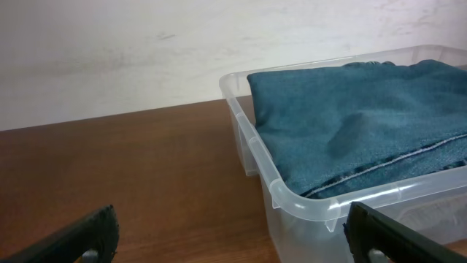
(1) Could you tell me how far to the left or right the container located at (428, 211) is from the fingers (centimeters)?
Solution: right: 16.2 centimetres
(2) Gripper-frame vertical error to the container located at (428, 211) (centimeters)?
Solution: down: 7.2 centimetres
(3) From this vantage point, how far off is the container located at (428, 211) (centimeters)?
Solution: around 19.4 centimetres
